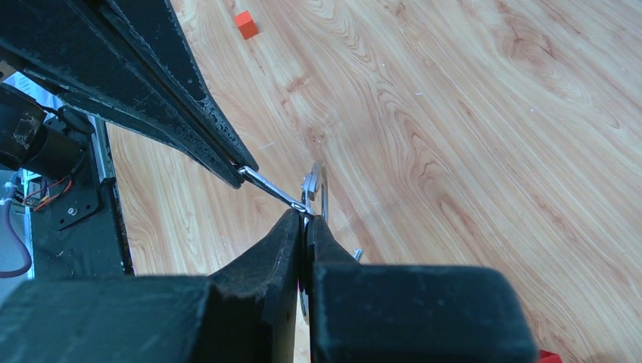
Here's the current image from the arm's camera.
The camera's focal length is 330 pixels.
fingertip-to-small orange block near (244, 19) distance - 0.430 m
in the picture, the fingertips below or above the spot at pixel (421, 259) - above
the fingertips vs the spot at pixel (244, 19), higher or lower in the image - lower
